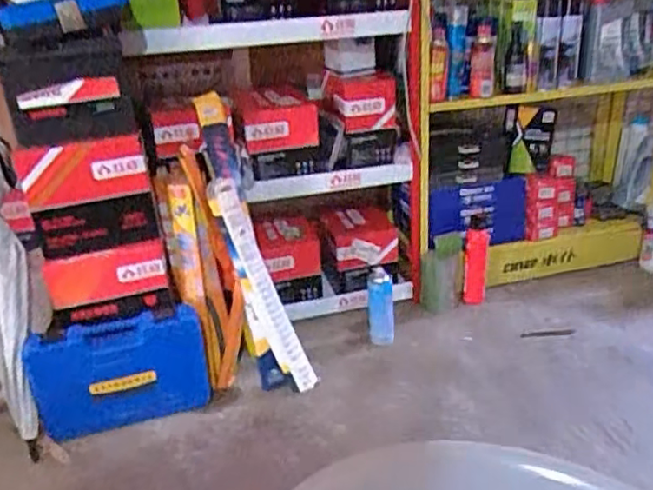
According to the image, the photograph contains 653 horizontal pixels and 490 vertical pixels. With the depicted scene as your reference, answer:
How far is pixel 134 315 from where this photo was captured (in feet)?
4.878

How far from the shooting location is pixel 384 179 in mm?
1841

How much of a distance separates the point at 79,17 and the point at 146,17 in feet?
0.958

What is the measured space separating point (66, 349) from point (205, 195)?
46.6 cm

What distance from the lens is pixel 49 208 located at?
1468 millimetres

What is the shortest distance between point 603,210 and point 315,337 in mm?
1202

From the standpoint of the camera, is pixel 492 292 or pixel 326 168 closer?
pixel 326 168

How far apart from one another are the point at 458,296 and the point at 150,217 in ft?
3.353

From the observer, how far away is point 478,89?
74.42 inches

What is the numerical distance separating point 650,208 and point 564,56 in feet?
2.082

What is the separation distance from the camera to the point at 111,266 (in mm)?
1537

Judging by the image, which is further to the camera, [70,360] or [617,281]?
[617,281]

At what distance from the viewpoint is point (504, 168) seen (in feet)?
6.945

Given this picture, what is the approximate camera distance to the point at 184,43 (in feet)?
5.153

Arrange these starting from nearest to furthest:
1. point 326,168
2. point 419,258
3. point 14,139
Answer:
point 14,139
point 326,168
point 419,258

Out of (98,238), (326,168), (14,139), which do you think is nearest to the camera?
(14,139)

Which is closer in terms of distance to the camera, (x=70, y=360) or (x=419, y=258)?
(x=70, y=360)

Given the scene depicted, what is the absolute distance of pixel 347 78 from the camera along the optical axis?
1860 mm

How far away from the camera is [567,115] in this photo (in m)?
2.232

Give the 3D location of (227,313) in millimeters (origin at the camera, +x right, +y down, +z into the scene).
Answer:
(-258, 179, 1666)

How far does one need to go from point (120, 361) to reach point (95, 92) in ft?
1.976

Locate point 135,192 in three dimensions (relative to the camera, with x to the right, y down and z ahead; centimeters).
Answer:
(-44.1, -12.2, 147.7)

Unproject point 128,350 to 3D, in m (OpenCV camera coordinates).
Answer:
(-0.455, 0.242, 1.465)
